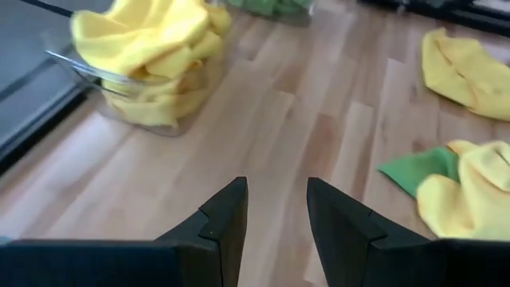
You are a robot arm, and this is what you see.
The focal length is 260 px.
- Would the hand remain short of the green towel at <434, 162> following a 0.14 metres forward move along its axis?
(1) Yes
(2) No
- 1
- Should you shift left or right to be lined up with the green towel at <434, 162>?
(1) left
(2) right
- 2
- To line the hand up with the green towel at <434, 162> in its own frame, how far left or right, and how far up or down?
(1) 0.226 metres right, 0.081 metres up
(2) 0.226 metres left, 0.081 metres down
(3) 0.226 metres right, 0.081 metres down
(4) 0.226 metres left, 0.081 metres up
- 3
